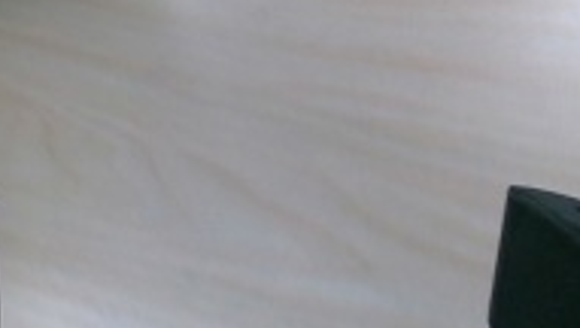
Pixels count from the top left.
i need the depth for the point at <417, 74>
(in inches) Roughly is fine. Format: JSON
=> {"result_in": 10}
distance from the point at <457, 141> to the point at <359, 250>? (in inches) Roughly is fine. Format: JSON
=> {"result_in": 2}
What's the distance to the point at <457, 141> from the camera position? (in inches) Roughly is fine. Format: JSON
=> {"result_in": 9}
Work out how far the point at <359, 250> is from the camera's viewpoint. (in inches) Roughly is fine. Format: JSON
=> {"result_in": 8}
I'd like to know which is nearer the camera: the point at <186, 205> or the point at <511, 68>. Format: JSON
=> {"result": "point at <186, 205>"}
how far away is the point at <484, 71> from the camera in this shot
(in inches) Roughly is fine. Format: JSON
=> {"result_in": 10}
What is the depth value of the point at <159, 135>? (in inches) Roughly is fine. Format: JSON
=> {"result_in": 9}
